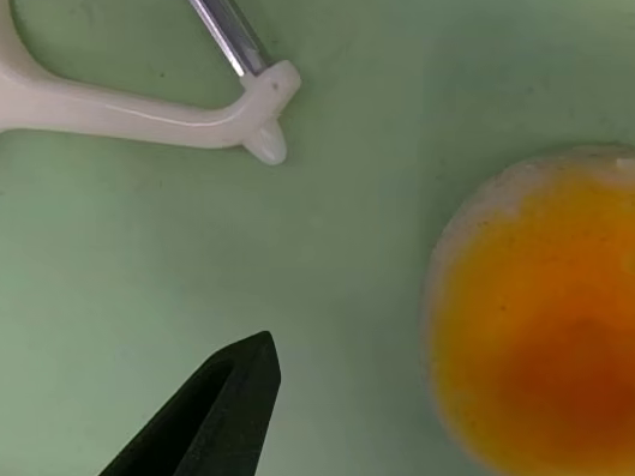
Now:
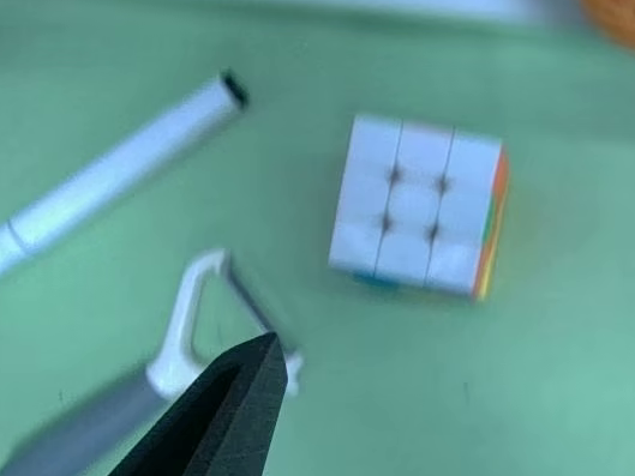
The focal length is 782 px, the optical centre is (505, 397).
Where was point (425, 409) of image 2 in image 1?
hidden
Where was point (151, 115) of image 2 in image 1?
out of view
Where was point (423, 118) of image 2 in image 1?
out of view
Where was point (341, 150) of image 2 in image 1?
out of view
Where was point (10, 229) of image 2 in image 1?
out of view
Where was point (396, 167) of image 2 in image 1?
out of view
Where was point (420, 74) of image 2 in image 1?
out of view
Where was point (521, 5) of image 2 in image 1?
out of view
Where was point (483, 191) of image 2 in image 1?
out of view
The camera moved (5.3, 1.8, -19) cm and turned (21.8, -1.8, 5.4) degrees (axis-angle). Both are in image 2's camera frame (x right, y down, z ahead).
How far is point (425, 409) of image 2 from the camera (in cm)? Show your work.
Match in image 1: hidden, so can't triangulate
Depth ≈ 34.2 cm
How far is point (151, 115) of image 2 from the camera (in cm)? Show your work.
Match in image 1: out of view, so can't triangulate
Depth ≈ 34.1 cm
